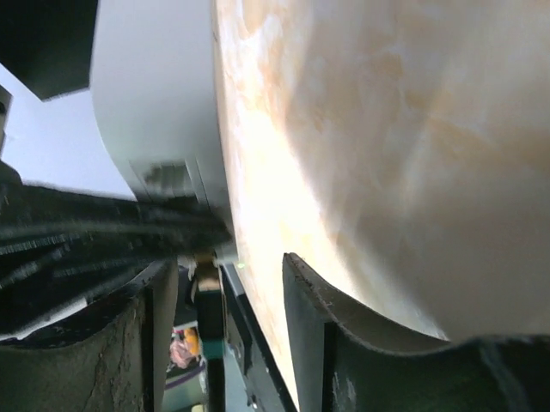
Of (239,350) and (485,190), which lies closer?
(485,190)

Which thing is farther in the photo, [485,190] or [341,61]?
[341,61]

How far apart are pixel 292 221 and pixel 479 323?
11.1 centimetres

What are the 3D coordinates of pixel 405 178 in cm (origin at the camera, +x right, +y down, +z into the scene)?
(3.6, -0.8, 10.8)

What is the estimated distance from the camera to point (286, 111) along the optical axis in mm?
171

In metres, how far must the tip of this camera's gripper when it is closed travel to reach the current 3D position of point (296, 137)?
0.062

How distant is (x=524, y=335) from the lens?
0.084 metres

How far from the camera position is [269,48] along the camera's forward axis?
0.565 ft

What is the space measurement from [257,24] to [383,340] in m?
0.159

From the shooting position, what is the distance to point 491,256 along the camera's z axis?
0.287 ft

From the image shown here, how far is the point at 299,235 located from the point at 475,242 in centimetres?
10.6

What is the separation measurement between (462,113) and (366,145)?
37mm

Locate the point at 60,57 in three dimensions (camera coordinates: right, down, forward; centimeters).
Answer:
(-7.8, -5.4, 12.8)

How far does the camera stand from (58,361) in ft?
0.151

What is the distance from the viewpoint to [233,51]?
8.75 inches

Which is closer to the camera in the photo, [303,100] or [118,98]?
[118,98]

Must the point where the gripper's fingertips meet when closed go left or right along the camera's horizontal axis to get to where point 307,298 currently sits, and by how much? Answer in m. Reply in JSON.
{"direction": "right", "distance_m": 0.026}

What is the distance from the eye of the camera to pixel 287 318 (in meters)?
0.134

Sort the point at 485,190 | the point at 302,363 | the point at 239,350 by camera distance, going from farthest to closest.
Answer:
the point at 239,350 > the point at 302,363 > the point at 485,190

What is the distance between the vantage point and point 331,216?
154 mm

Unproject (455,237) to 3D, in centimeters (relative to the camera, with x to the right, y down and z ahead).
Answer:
(4.4, 0.8, 9.6)

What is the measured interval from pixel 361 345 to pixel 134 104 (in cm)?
5.8

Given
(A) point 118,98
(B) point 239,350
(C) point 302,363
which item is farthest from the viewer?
(B) point 239,350

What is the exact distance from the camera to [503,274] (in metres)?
0.086

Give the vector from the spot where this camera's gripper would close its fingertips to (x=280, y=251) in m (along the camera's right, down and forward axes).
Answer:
(0.021, 0.006, 0.077)

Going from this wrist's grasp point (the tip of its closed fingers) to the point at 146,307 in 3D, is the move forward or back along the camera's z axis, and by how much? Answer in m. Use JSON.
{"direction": "back", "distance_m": 0.056}

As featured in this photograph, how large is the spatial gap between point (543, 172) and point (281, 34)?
0.387 feet
